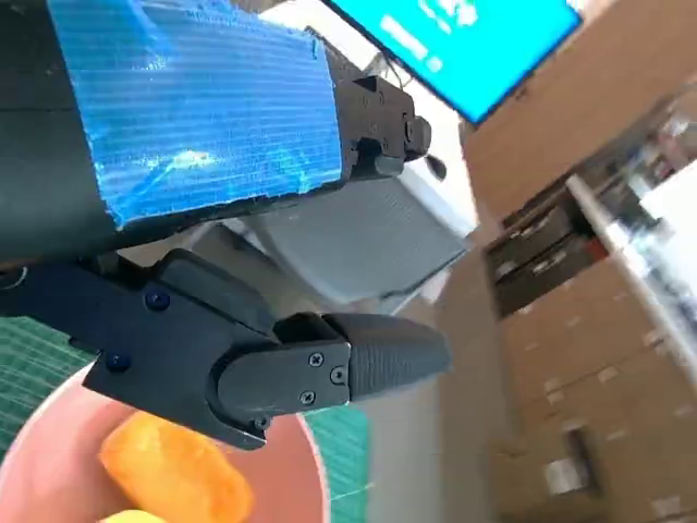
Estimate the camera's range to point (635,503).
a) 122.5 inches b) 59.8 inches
b)
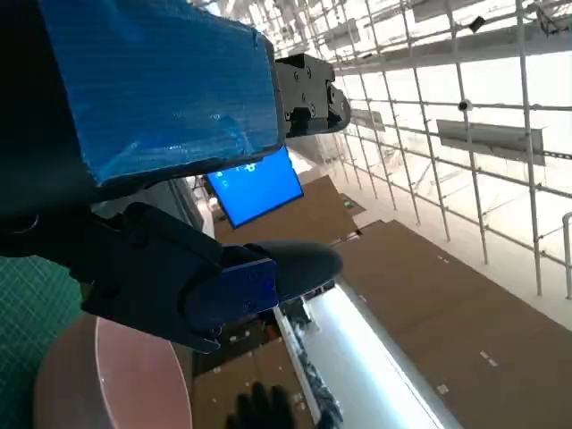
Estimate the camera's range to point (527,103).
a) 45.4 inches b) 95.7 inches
b)
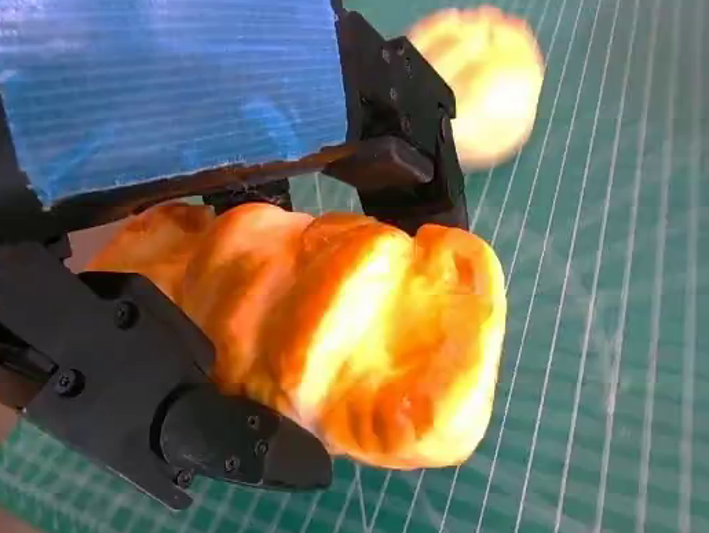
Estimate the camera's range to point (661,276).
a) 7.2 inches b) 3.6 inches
a)
